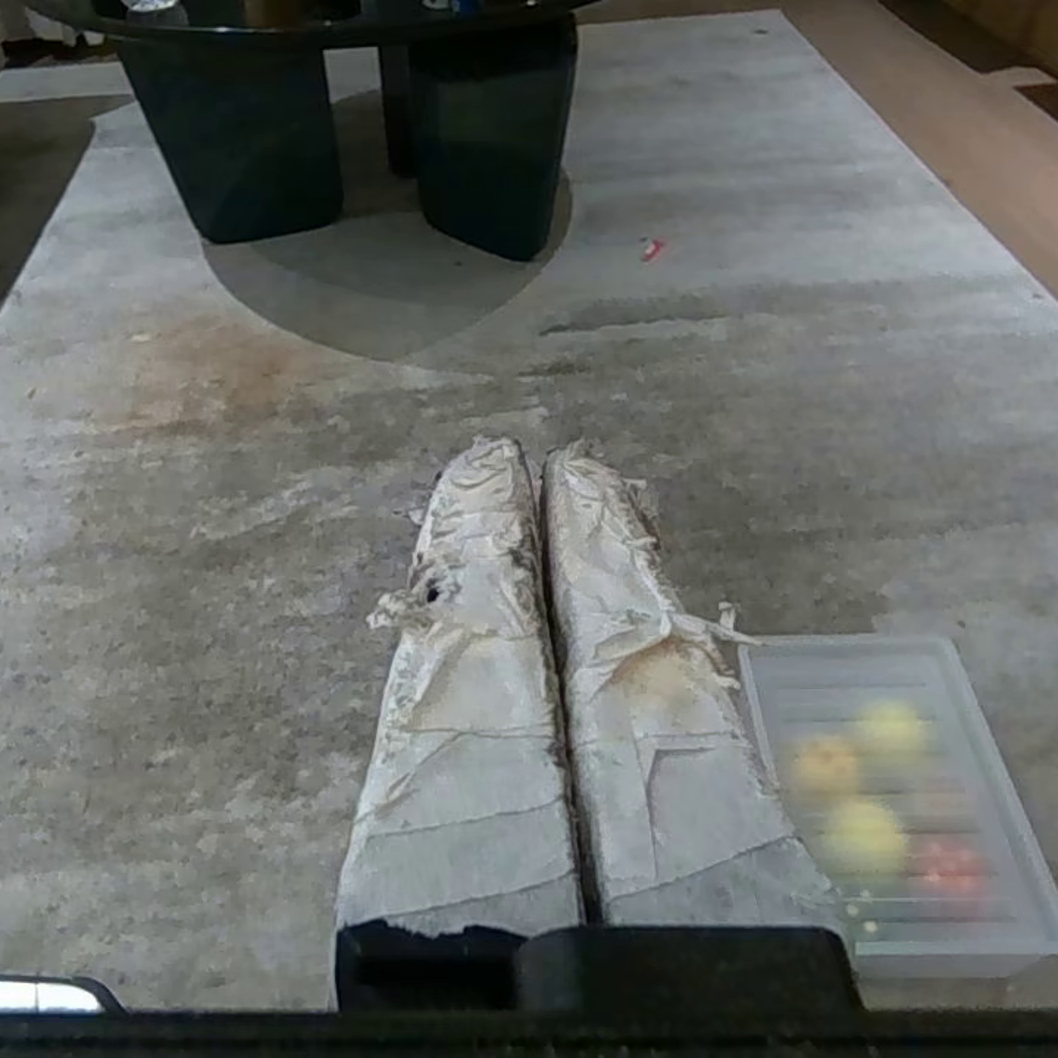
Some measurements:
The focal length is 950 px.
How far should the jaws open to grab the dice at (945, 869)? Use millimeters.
Around 59 mm, I'd say.
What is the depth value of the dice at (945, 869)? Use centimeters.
Somewhere near 70.3 cm.
